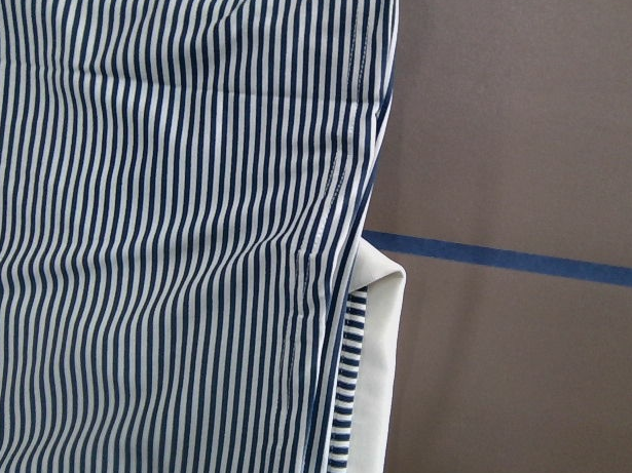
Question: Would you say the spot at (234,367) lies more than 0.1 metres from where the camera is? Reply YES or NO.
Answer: YES

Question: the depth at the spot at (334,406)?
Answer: Roughly 0.248 metres.

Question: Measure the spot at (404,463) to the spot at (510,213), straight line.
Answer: It comes to 0.145 metres.

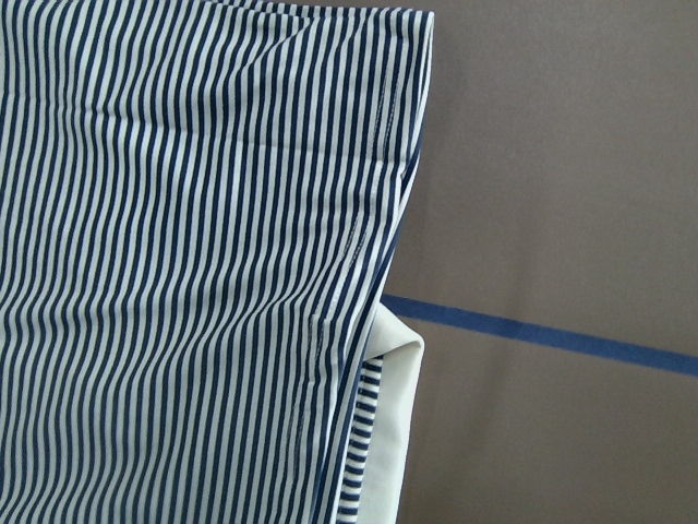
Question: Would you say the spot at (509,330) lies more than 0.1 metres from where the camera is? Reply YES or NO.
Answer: YES

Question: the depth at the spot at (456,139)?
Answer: Roughly 0.264 metres.

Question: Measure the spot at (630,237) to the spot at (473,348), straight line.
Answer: It comes to 0.099 metres.

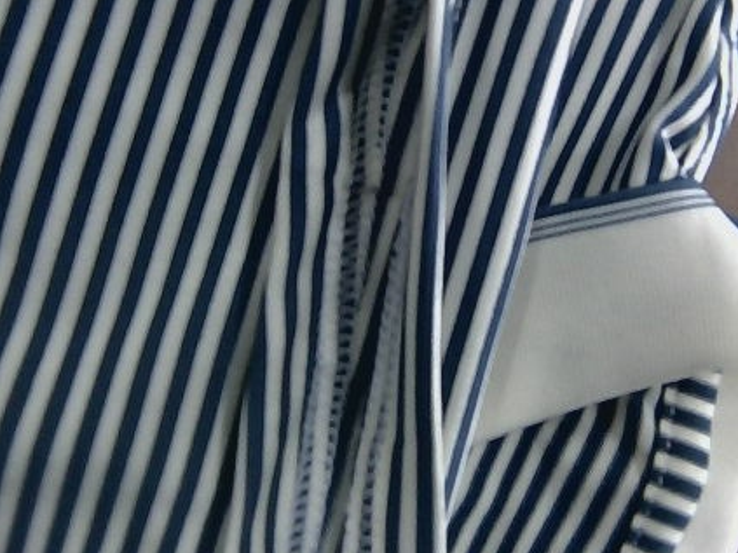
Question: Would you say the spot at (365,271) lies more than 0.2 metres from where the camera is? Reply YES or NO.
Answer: NO

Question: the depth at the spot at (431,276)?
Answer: Roughly 0.136 metres.

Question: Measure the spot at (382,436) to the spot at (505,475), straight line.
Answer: It comes to 0.033 metres.

